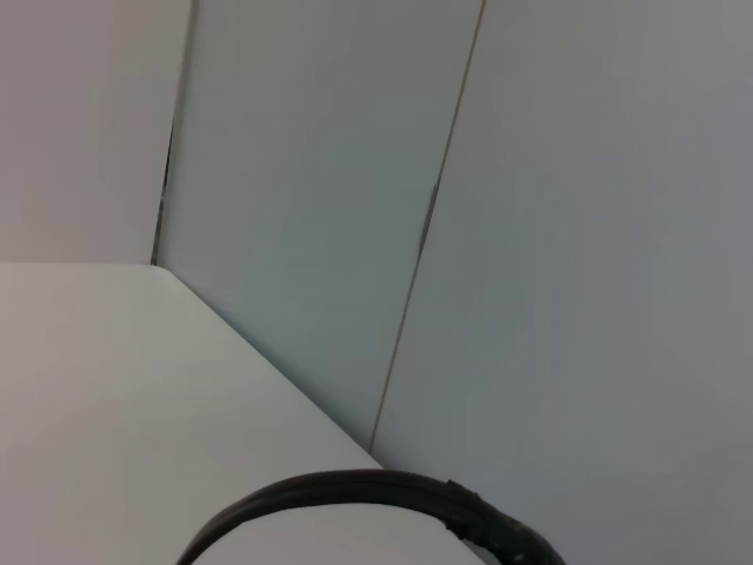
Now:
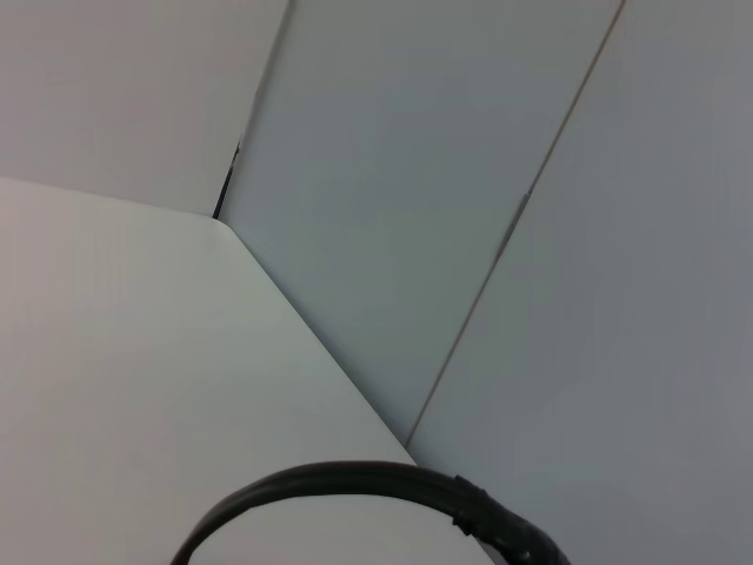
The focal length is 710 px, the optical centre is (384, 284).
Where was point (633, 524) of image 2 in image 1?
[586, 480]
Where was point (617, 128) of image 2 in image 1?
[504, 108]
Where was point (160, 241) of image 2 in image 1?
[98, 296]
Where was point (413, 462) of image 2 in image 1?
[380, 466]
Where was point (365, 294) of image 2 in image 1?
[307, 311]
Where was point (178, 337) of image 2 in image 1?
[124, 386]
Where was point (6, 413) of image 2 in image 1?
out of view
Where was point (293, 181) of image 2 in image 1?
[221, 214]
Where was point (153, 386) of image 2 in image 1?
[103, 438]
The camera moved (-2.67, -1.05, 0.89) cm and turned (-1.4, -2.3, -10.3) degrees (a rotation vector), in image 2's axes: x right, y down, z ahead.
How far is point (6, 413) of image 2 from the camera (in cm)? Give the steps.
Match in image 1: out of view, so can't triangulate
Estimated depth: about 38.1 cm
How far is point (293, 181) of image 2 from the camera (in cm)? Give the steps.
Match in image 1: (221, 214)
Lens distortion: small
With the camera's turn undone = (221, 214) rotated by (1.4, 2.3, 10.3) degrees = (267, 172)
Shift in x = 267 - 293 = -26 px
Pixels from centre = 267 - 384 = -117 px
Depth = (focal length * move right - pixels from centre * move ahead) / shift = (710 * (-2.67) - (-117) * 0.89) / (-26) = (-1895.7 - (-104.13)) / (-26) = -1791.57 / (-26) = 68.9 cm
